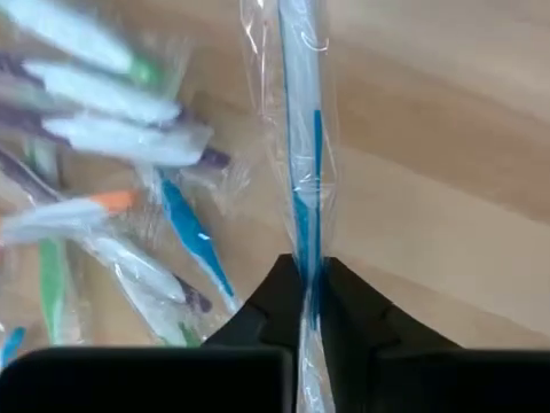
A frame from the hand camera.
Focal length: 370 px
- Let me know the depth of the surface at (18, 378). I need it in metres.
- 0.035 metres
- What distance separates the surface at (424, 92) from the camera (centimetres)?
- 14.2 centimetres
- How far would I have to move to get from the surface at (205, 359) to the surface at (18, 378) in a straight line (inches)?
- 0.7 inches
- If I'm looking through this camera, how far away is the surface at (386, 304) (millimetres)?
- 74 millimetres
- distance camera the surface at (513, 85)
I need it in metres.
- 0.138 metres
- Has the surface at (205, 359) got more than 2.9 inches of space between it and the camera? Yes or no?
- no
